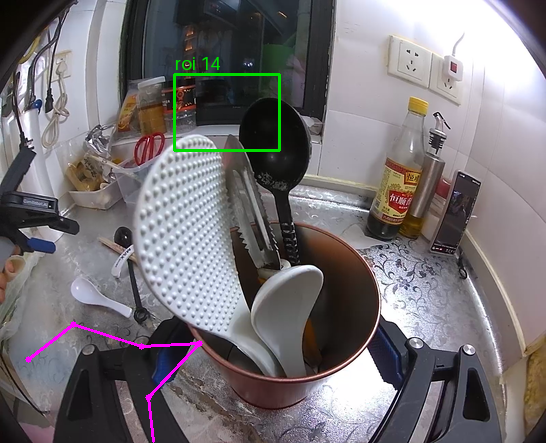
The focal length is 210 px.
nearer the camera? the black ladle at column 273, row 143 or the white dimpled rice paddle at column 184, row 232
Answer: The white dimpled rice paddle.
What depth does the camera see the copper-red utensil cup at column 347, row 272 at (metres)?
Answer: About 0.116 m.
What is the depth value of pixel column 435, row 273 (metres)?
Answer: About 0.287 m.
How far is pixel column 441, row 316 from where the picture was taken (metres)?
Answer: About 0.221 m.
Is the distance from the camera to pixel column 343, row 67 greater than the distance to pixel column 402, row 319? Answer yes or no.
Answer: Yes.
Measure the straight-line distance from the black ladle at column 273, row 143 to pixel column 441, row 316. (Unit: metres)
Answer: About 0.309 m.
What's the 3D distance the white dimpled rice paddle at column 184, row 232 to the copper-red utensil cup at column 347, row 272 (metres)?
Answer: About 0.090 m.
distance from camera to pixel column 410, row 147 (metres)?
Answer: About 0.247 m.
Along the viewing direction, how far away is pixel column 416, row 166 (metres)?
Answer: About 0.254 m.
